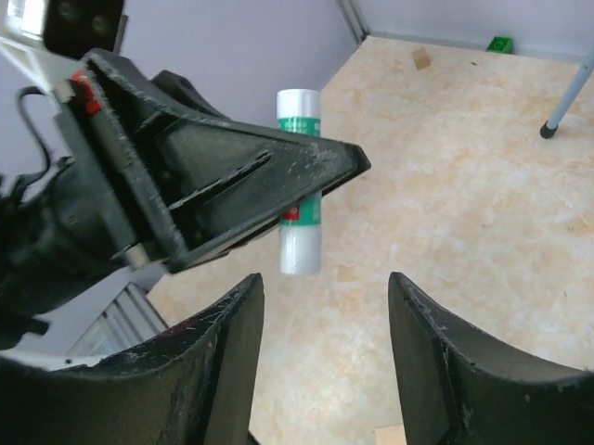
In this picture, the glue stick is left of the gripper or right?
[1] left [2] right
Answer: 1
The glue stick is how far from the camera?
[1] 17.1 centimetres [2] 6.1 centimetres [3] 10.2 centimetres [4] 3.7 centimetres
Answer: 1
